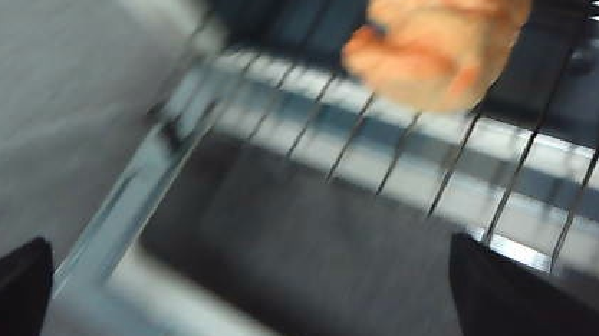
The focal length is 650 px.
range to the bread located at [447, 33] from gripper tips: 14.5 cm
